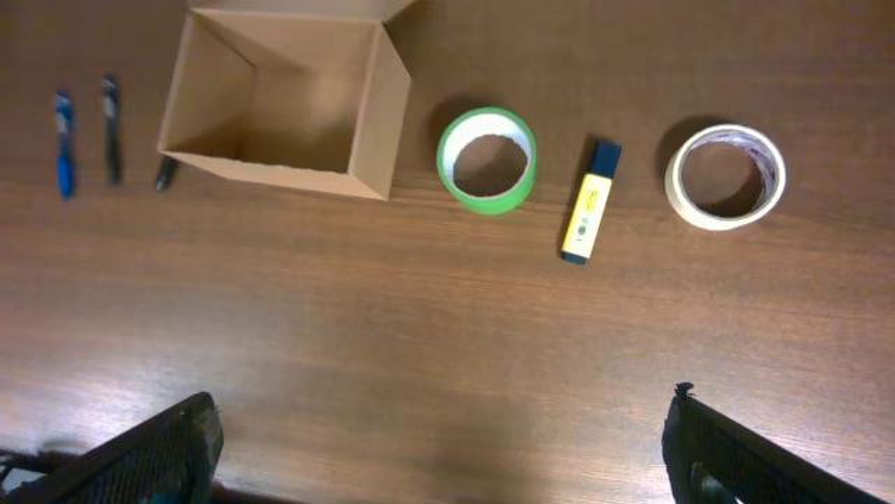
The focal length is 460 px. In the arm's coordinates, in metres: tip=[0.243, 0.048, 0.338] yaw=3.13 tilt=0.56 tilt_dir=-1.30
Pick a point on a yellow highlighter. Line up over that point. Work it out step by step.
Yellow highlighter: pixel (579, 242)
Where the gripper would land: (507, 323)
Offset right in the picture ≈ 0.067 m
Offset up in the picture ≈ 0.076 m
Picture right, in the arm's axes = (cos(yaw), sin(yaw)) = (cos(3.13), sin(3.13)) = (-1.000, 0.012)
Picture up, in the arm's axes = (-sin(yaw), cos(yaw)) = (-0.012, -1.000)
Move = offset right * picture right + offset up * picture up = 0.067 * (-1.000, 0.012) + 0.076 * (-0.012, -1.000) = (-0.068, -0.075) m
Target = tip + move = (0.243, 0.048) + (-0.068, -0.075) = (0.175, -0.027) m
Distance to move = sqrt((-0.068)^2 + (-0.075)^2) = 0.101 m
Lined up before the move (within 0.02 m)? 0.101 >= 0.02, so no
